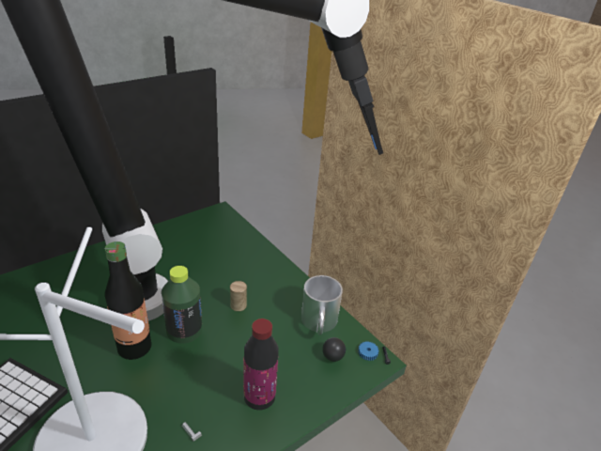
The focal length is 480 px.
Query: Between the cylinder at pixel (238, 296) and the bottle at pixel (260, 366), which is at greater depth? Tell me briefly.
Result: The cylinder is deeper.
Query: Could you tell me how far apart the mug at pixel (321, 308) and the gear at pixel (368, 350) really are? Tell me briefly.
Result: I get 11.9cm.
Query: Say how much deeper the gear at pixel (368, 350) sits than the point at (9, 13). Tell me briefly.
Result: Depth difference is 30.2cm.
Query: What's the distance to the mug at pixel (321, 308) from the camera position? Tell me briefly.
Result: The mug at pixel (321, 308) sits about 89.1cm away.
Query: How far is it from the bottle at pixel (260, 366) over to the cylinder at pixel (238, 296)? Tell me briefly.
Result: It comes to 23.7cm.
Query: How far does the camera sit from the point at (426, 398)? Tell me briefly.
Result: Roughly 141.5cm.
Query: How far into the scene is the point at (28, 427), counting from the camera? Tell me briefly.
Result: Depth: 73.5cm.
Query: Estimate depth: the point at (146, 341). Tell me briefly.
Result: It's about 85.8cm away.
